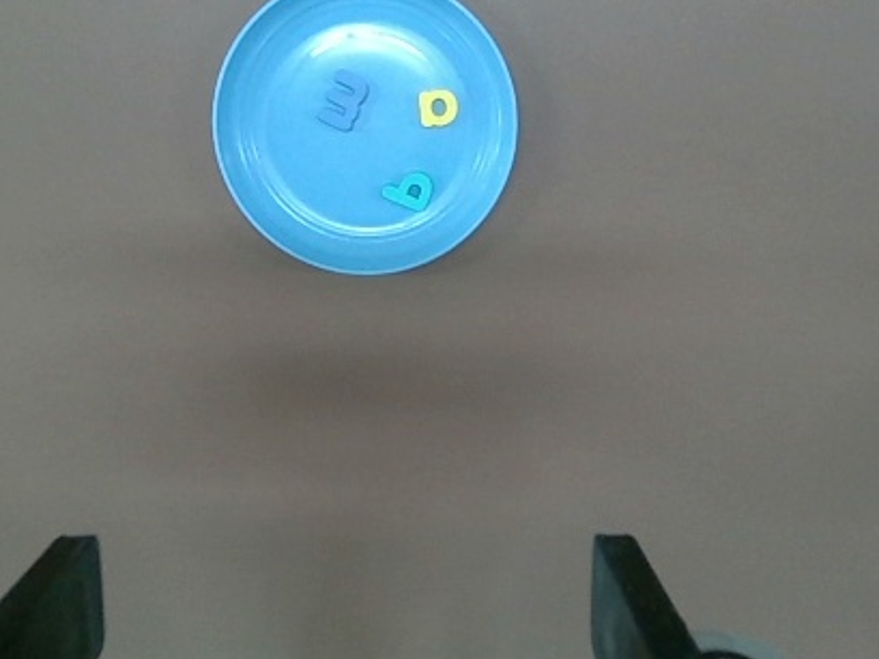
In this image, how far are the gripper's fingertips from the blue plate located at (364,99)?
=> 420 mm
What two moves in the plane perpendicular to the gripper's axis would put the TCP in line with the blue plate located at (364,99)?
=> left by 16 mm, up by 120 mm
